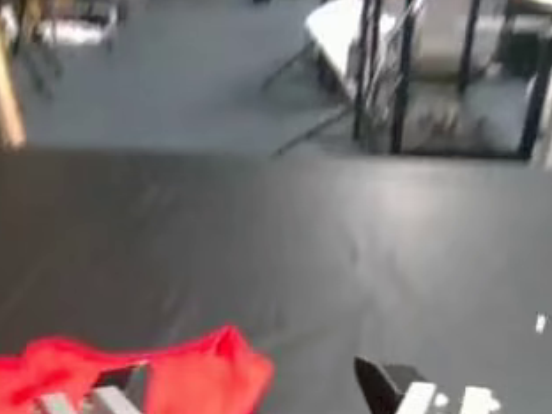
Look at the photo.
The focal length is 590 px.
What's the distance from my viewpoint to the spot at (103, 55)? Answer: 4.016 m
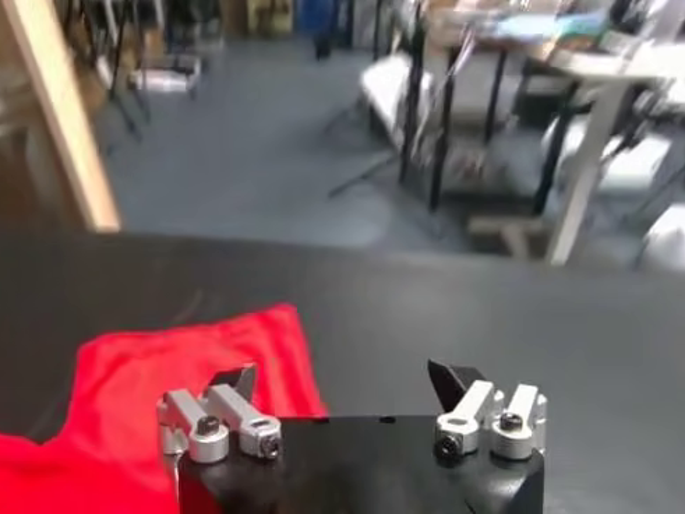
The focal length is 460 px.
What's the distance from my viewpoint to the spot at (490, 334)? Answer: 0.331 m
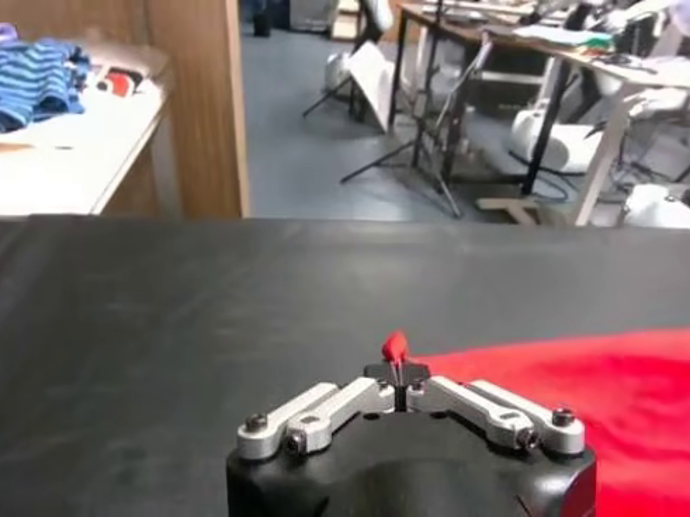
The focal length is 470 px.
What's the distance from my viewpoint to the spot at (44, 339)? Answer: 0.320 m
